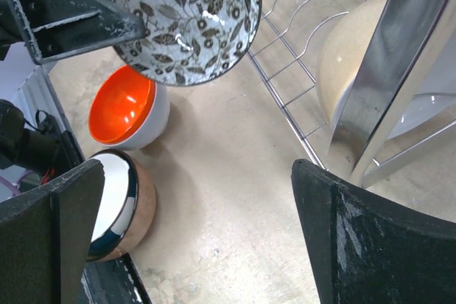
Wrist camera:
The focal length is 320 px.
Measured from the fingertips, the orange bowl at (121, 108) is 311 mm away.
From the end effector fingertips to the dark-rimmed bowl at (114, 204) it is 215 mm.
